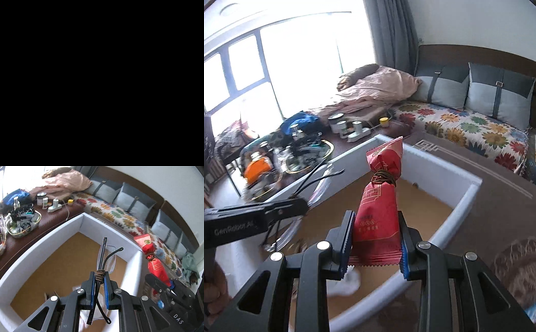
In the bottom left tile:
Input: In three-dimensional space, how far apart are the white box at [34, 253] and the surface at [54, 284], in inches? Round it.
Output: 5in
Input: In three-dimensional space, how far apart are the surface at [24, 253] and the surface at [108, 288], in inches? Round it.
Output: 9in
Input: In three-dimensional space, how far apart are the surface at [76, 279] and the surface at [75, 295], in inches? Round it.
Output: 9in
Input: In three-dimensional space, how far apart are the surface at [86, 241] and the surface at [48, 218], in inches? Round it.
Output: 15in
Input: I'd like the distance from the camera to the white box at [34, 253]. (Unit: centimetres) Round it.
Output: 19cm
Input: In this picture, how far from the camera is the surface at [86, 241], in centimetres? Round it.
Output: 40cm
